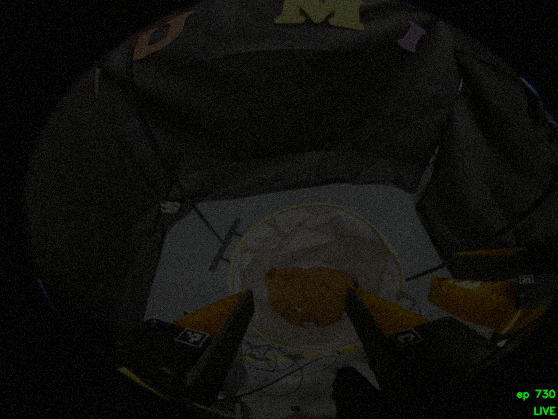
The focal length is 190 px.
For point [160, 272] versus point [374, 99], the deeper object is point [160, 272].
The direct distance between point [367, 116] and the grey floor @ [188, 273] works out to 1.226 m.
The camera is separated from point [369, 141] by 0.784 m.
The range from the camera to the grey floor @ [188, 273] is 0.867 m.
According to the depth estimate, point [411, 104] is 0.545 m from the camera.
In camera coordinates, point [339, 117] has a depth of 0.681 m.
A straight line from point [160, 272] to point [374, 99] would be 1.463 m long.
